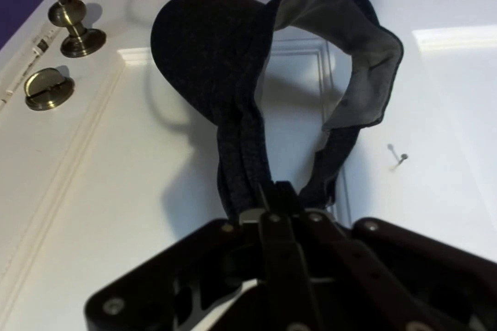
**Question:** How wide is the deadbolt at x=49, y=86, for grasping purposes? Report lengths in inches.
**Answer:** My estimate is 2.4 inches.

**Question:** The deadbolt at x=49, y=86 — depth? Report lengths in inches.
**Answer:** 17.0 inches.

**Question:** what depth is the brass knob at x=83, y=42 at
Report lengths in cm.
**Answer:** Around 49.8 centimetres.

